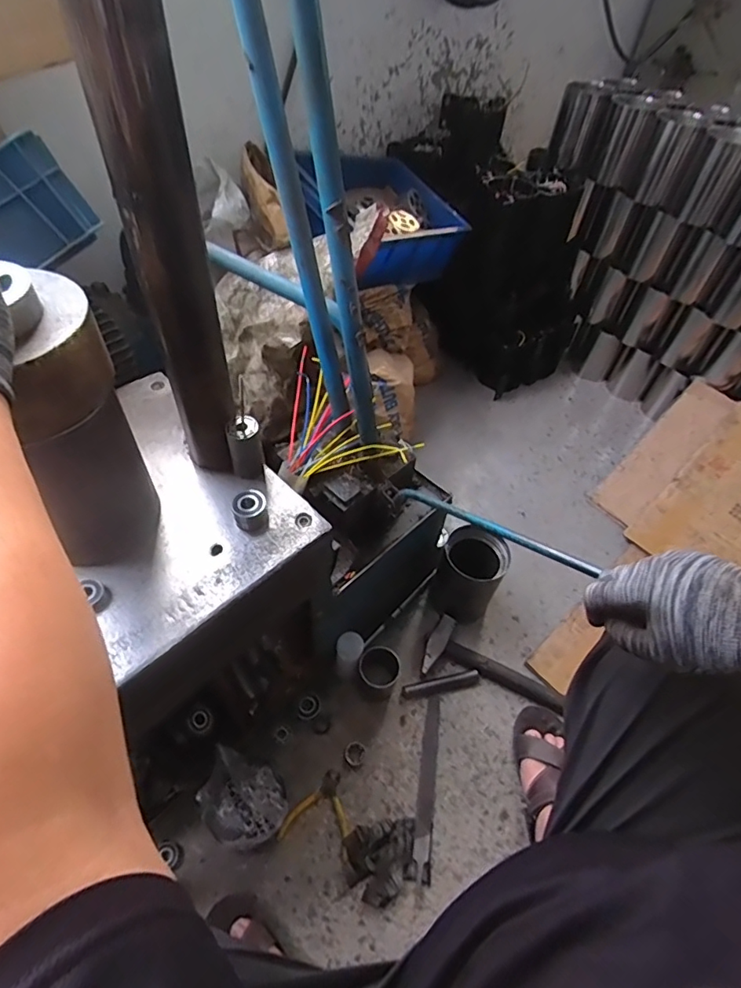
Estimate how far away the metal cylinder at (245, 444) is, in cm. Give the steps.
Endpoints: (238, 415), (247, 480)
True size ≈ 7.9 cm
Size in pixels = √((247 − 238)² + (480 − 415)²) = 66 px
Focal length ≈ 510 px
Distance from the camera = focal length × true size ÷ size in pixels = 510 × 7.9 ÷ 66 = 61.0 cm
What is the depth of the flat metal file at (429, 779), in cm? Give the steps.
Endpoints: (432, 696), (420, 885)
True size ≈ 31.0 cm
Size in pixels = √((432 − 420)² + (885 − 696)²) = 189 px
Distance from the camera = focal length × true size ÷ size in pixels = 510 × 31.0 ÷ 189 = 83.7 cm
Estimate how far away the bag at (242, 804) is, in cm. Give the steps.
Endpoints: (201, 787), (281, 825)
True size ≈ 13.0 cm
Size in pixels = √((281 − 201)² + (825 − 787)²) = 89 px
Distance from the camera = focal length × true size ÷ size in pixels = 510 × 13.0 ÷ 89 = 74.5 cm
